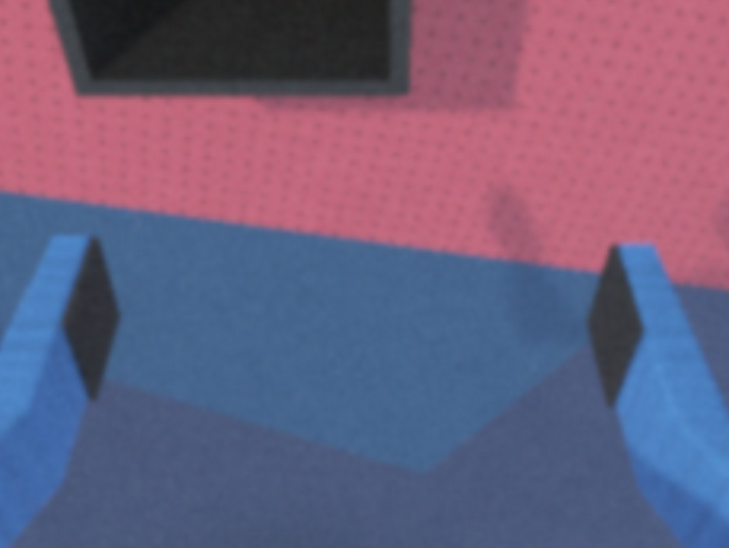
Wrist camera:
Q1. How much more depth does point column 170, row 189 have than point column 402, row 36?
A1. 15.7 centimetres.

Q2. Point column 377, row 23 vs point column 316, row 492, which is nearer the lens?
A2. Point column 377, row 23.

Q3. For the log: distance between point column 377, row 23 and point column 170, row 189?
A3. 16.0 centimetres.

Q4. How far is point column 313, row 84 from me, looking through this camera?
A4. 21.4 centimetres.

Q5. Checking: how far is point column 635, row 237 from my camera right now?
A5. 38.2 centimetres.

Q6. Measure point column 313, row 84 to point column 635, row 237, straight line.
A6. 22.1 centimetres.

